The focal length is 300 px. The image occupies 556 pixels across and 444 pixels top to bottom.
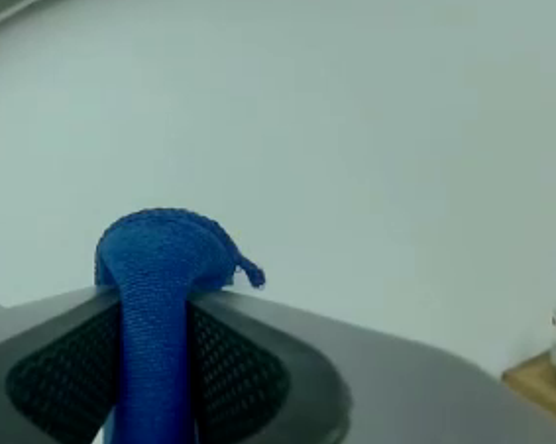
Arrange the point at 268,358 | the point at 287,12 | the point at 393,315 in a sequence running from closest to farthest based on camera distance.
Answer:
the point at 268,358, the point at 393,315, the point at 287,12

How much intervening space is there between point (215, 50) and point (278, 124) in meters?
0.380

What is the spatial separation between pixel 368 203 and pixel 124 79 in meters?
0.960

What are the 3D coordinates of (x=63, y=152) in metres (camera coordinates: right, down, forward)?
(-0.809, -0.241, 0.914)

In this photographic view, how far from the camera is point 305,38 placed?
944mm

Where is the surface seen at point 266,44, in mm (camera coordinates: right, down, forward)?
(-5, -612, 943)

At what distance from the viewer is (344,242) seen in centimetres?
87.6

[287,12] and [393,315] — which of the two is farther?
[287,12]

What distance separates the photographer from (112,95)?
933 millimetres

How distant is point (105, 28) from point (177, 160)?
787mm

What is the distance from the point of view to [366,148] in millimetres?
902

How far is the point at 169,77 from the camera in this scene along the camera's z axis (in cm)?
93.4

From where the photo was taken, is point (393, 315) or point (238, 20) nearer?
point (393, 315)

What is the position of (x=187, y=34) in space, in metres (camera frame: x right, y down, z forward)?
(-0.306, -0.717, 0.955)

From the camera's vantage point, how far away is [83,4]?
993 mm

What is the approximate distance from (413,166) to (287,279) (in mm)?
479

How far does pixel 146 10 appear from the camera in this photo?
0.975 m

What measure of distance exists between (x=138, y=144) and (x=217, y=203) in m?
0.354

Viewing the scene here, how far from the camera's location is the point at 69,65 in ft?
3.135

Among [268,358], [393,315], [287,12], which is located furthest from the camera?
[287,12]

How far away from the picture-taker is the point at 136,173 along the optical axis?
2.957 feet

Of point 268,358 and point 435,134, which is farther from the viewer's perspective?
point 435,134

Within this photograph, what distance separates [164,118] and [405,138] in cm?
77.7
